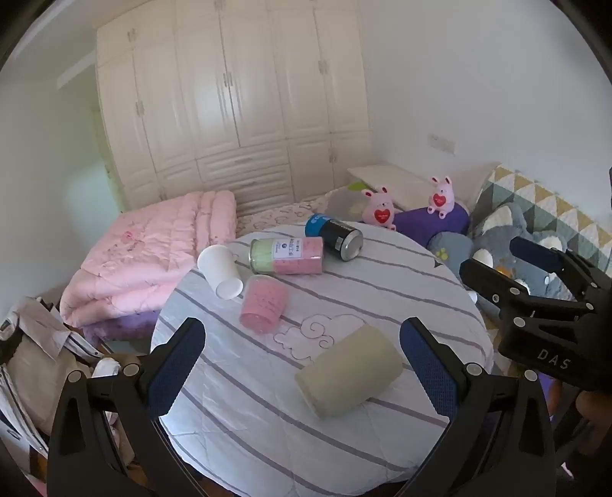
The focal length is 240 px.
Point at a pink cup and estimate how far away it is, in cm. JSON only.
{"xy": [264, 302], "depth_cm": 31.7}
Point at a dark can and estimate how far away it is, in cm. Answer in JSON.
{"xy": [343, 239], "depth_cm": 41.8}
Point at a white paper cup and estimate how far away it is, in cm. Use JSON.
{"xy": [215, 261], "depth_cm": 39.6}
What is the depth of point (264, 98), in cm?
161.6
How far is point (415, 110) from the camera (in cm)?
124.3
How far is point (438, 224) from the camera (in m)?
0.795
